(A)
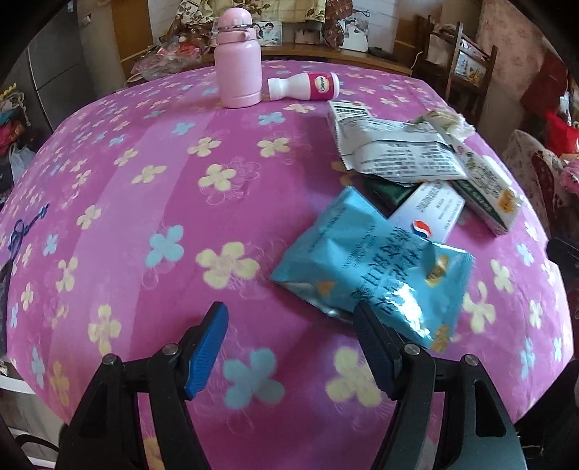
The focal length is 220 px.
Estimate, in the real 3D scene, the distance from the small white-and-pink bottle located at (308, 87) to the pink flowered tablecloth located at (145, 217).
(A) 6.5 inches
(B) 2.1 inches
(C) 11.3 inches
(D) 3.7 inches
(C)
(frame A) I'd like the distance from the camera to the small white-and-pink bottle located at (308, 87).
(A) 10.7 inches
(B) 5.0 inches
(A)
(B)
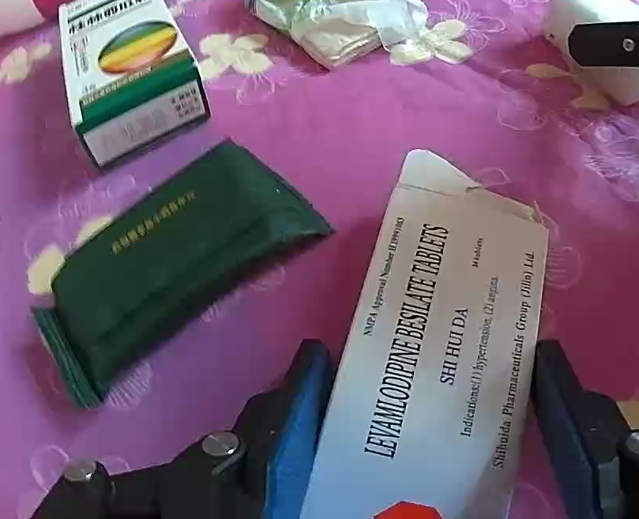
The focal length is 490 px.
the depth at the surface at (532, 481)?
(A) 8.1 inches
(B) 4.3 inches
(B)
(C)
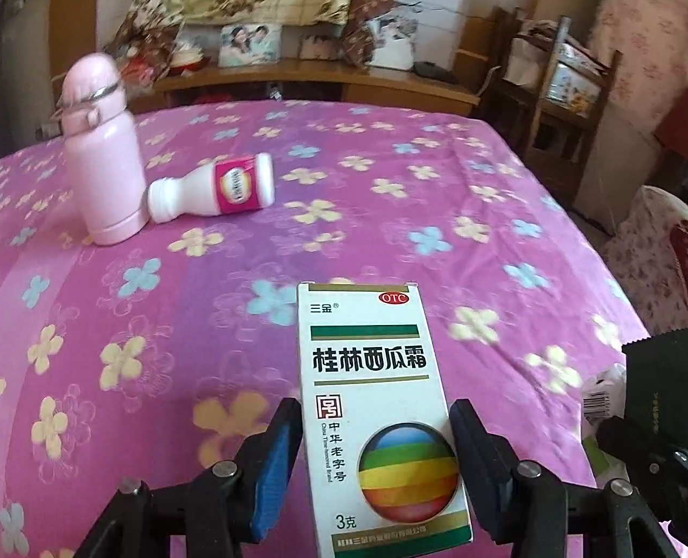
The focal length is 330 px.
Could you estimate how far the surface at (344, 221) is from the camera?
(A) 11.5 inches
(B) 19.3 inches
(A)
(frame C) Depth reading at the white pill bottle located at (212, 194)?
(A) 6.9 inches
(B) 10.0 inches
(B)
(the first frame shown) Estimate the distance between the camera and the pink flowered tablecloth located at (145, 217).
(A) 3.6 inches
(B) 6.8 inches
(B)
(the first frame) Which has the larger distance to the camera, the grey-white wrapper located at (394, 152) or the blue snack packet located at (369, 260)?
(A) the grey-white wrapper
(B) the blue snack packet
(A)
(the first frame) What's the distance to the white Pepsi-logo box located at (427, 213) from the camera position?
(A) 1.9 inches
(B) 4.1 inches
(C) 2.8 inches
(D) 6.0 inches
(D)
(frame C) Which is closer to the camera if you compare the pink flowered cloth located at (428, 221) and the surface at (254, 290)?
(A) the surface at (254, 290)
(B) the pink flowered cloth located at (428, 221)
(A)
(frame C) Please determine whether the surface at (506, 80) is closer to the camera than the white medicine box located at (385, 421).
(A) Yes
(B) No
(B)
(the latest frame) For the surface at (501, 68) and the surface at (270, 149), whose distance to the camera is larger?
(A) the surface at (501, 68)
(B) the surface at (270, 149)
(A)
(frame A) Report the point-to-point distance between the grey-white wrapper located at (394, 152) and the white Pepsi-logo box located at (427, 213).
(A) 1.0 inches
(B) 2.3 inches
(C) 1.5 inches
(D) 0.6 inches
(B)
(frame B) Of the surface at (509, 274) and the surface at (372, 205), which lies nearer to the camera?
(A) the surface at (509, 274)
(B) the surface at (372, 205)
(A)
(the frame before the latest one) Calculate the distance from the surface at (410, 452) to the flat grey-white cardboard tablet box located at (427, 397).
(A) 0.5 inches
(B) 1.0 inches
(A)
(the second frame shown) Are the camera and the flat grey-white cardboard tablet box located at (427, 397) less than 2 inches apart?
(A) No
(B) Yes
(A)
